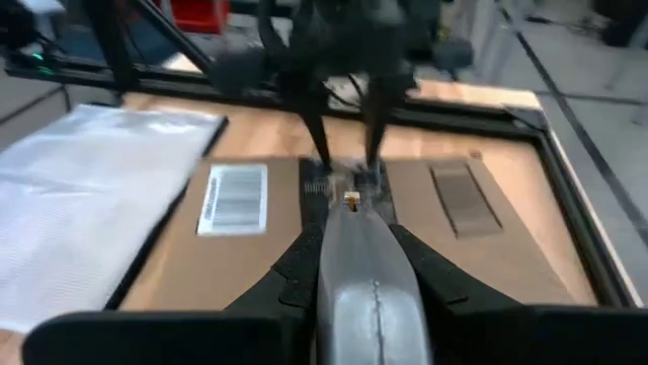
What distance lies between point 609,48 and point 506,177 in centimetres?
372.7

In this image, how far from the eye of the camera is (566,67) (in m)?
2.73

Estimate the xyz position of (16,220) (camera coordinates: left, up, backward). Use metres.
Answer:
(0.367, -0.044, -0.391)

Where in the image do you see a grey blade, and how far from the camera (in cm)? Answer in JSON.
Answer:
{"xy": [367, 289], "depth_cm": 6.2}

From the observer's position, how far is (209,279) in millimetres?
222

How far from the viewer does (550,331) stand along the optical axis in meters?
0.04

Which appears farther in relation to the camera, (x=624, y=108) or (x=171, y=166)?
(x=624, y=108)

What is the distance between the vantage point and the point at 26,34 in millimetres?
642

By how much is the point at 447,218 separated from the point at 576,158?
212.7cm

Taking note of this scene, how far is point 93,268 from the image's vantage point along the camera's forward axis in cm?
34.4

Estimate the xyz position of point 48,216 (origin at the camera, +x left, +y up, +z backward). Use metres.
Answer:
(0.335, -0.039, -0.397)

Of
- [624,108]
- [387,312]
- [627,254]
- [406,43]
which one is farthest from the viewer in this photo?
[624,108]

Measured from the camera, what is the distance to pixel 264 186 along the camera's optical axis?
28.9cm

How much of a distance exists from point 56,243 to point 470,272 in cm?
42.5

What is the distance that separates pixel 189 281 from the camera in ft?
0.72

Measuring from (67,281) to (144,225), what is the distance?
90 mm

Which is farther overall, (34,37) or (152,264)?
(34,37)

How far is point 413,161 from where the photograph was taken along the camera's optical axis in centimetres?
31.4
